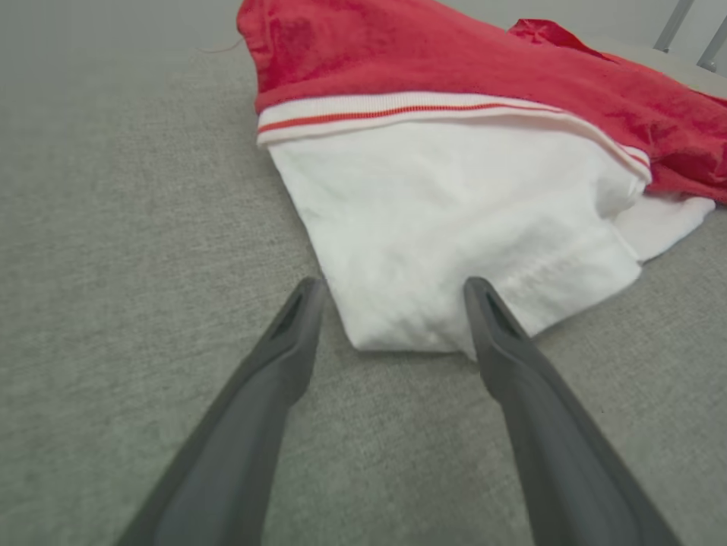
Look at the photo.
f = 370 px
The surface at column 93, row 49 has a depth from the camera of 265 mm.
The z-distance from the camera to the surface at column 91, row 103 is 203 mm.
Seen from the camera, the surface at column 712, row 295 lies at a depth of 140 mm.
The scene depth at the surface at column 725, row 210 is 181 mm.
Comparing the surface at column 18, row 502 and the surface at column 266, row 45, the smaller distance from the camera belongs to the surface at column 18, row 502.
